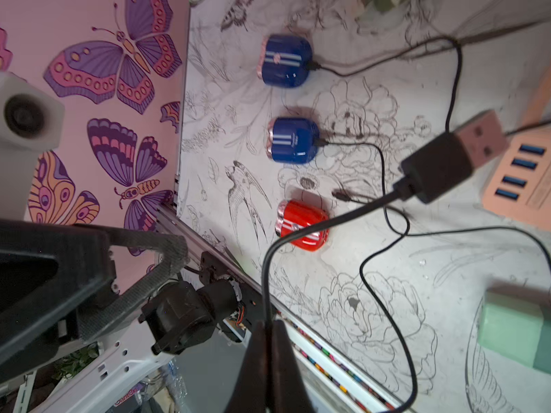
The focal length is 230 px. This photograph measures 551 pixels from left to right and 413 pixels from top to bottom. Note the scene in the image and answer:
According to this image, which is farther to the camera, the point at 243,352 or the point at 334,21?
the point at 243,352

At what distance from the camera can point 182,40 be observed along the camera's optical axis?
516 mm

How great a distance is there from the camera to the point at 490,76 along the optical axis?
19.5cm

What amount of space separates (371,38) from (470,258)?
226 mm

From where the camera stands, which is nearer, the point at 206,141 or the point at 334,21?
the point at 334,21

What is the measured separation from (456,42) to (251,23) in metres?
0.269

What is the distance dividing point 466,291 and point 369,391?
17.4 centimetres

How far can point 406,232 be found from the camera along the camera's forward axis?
0.818 ft

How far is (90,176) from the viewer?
475mm

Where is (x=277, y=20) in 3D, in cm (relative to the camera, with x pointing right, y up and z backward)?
(0.3, 23.8, -31.5)

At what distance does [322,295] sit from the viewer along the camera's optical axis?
0.324 meters

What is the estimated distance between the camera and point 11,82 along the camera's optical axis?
11.2 cm

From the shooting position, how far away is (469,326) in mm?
227

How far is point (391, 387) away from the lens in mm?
282

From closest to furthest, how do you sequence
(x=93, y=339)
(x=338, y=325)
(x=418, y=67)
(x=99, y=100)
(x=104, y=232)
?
(x=104, y=232), (x=93, y=339), (x=418, y=67), (x=338, y=325), (x=99, y=100)

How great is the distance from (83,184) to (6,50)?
22.4cm

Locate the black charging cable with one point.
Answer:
[319, 229]

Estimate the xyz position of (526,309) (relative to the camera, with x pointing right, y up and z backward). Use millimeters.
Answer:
(194, -74, -188)
